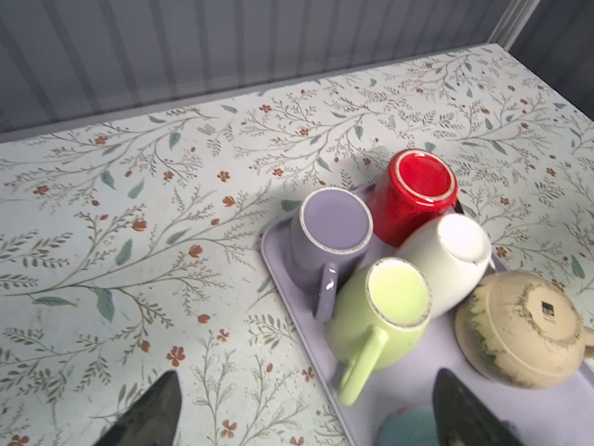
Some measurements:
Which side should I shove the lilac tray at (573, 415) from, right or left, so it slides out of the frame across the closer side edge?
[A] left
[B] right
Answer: A
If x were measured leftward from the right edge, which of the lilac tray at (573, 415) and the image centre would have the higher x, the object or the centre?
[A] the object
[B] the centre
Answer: B
